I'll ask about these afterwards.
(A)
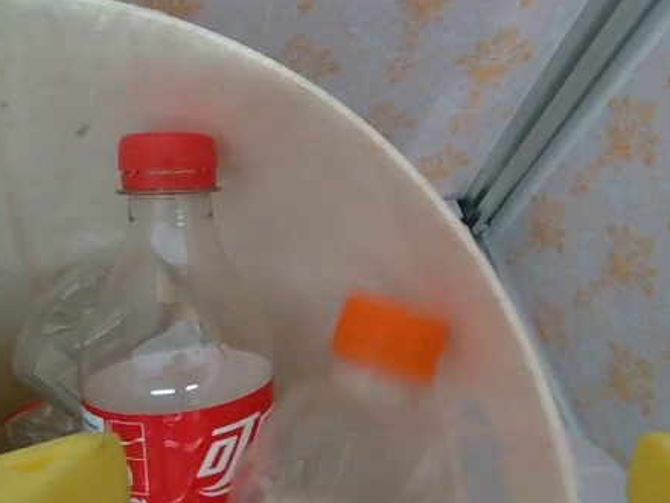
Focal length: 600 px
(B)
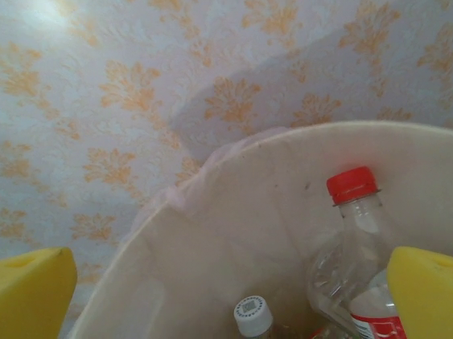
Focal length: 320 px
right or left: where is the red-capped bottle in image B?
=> Right.
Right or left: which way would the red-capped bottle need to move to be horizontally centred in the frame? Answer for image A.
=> Right.
